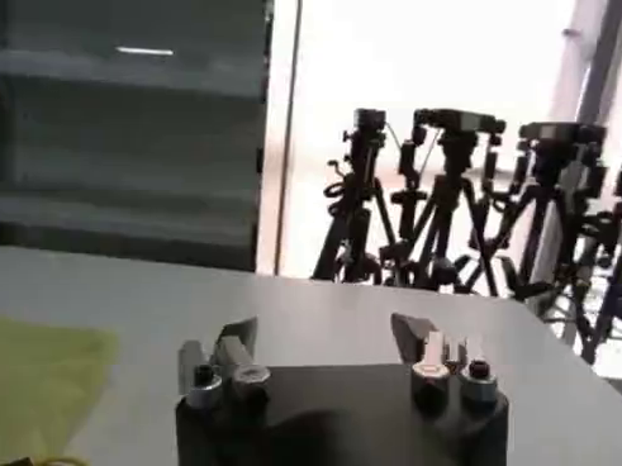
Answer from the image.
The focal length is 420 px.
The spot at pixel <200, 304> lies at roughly 0.50 meters from the camera.
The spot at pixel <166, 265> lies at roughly 0.61 meters from the camera.
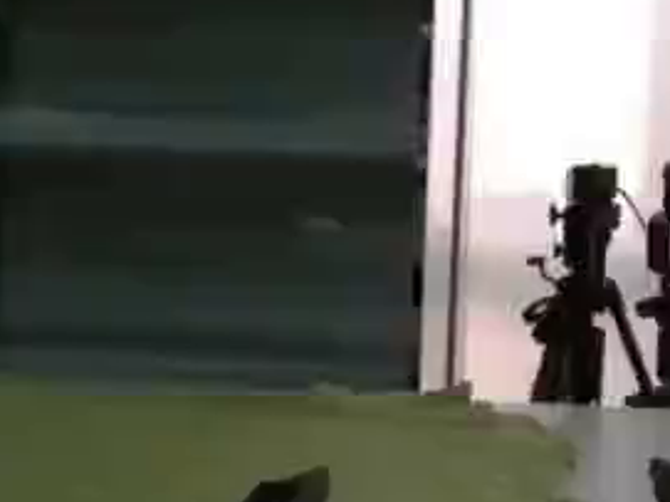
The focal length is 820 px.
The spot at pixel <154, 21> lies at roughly 1.71 meters from the camera.
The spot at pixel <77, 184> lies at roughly 1.72 meters from the camera.
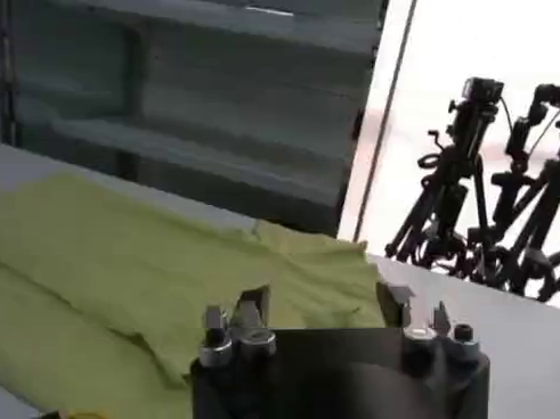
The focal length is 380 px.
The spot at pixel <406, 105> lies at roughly 1.24 meters from the camera.
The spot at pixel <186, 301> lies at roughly 0.33 meters from the camera.
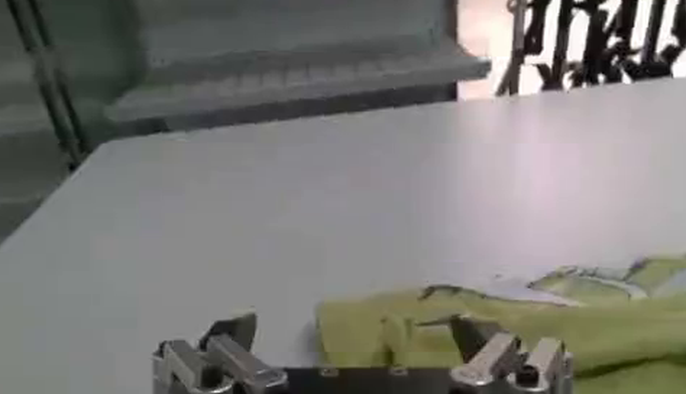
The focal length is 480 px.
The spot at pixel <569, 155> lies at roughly 0.51 meters from the camera.
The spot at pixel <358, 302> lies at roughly 0.31 meters from the camera.
